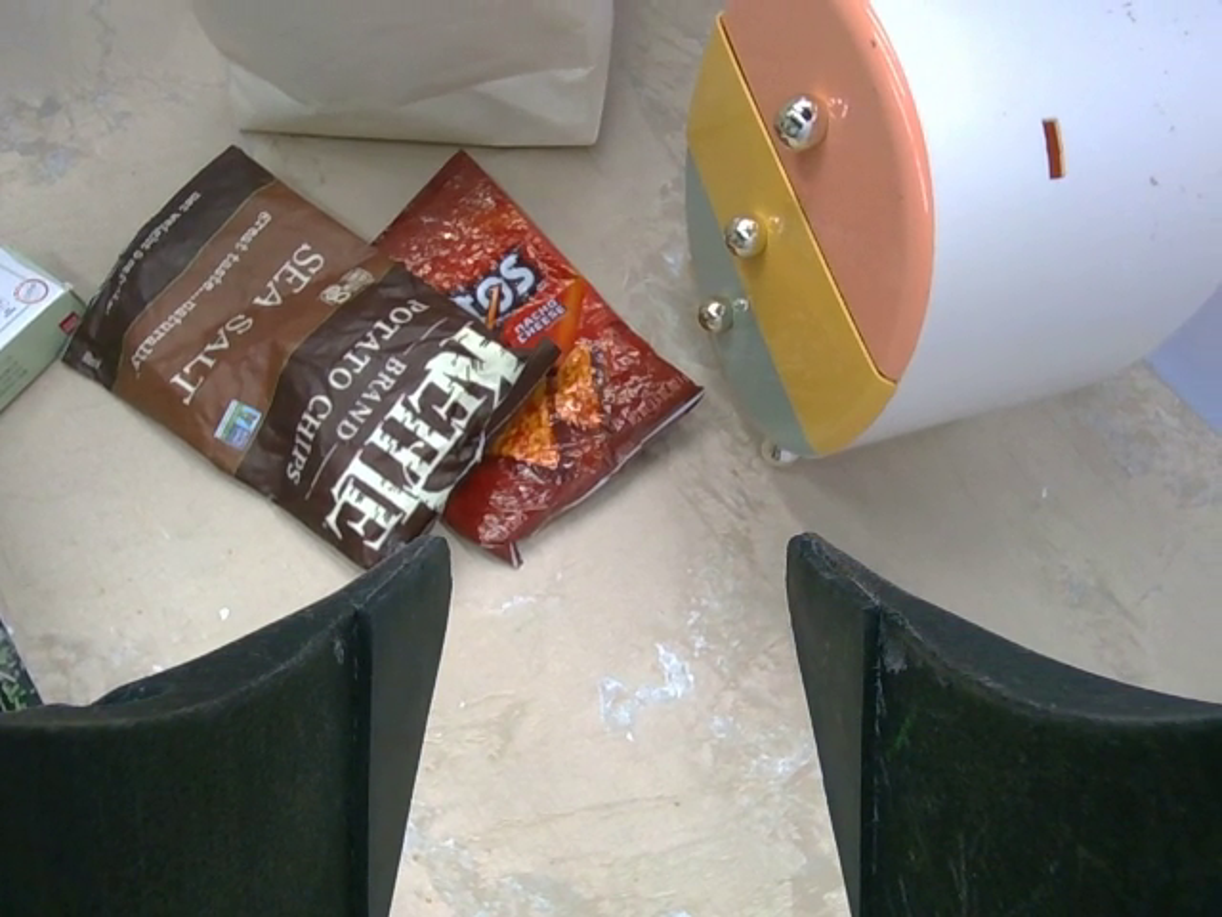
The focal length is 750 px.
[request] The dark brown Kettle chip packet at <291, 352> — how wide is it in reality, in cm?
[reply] approximately 16.1 cm
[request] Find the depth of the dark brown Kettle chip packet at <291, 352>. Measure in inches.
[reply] approximately 16.8 in
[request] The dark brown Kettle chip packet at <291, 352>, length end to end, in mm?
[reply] approximately 250 mm
